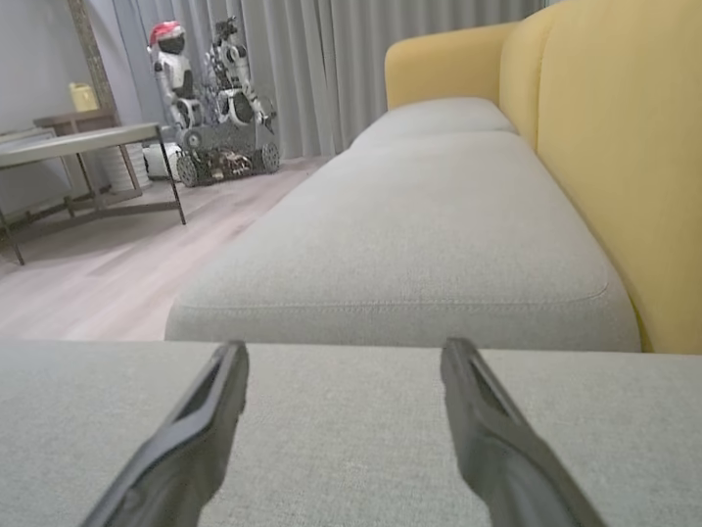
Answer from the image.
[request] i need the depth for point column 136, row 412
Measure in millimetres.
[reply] 309 millimeters.
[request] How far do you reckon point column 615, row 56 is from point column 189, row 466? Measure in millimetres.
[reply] 768 millimeters.
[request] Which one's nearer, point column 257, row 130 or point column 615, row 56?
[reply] Point column 615, row 56.
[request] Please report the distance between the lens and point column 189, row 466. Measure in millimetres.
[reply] 72 millimeters.
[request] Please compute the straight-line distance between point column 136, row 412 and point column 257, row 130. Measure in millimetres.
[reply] 3293 millimeters.
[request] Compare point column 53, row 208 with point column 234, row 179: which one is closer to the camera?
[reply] Point column 53, row 208.
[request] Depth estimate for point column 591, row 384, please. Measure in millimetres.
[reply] 289 millimeters.
